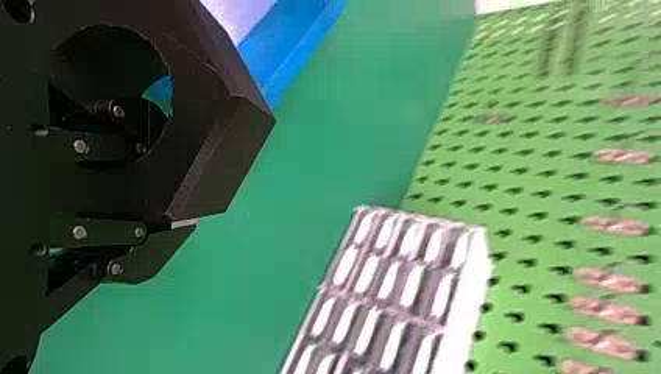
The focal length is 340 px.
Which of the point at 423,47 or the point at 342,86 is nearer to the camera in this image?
the point at 342,86

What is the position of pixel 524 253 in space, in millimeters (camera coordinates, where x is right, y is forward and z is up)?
(345, 599, -113)

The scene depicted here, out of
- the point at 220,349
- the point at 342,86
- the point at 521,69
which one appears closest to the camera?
the point at 220,349

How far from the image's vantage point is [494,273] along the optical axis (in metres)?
0.60

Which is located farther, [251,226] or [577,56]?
[577,56]

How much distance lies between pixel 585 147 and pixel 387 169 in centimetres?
39.3

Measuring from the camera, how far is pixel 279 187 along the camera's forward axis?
0.47m

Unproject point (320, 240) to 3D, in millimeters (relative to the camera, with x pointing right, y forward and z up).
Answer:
(-19, 558, -84)

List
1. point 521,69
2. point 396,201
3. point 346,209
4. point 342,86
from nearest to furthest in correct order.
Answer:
point 342,86 → point 346,209 → point 396,201 → point 521,69

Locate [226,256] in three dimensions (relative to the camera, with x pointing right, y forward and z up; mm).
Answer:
(-129, 411, -81)

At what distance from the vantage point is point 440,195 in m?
0.75

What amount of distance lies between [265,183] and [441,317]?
11.37 inches

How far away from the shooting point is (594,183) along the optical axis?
2.015 feet

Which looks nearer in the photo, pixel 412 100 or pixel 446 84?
pixel 412 100

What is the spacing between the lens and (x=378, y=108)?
649 mm

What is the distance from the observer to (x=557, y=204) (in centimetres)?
62.3

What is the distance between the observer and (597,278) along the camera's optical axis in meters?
0.53

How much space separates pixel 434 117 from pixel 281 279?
0.60m

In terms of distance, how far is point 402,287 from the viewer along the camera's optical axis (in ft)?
1.55

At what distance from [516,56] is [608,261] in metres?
0.59

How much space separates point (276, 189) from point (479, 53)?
0.81 meters

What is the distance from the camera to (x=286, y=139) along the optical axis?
1.528 feet

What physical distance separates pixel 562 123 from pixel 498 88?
19.8 centimetres
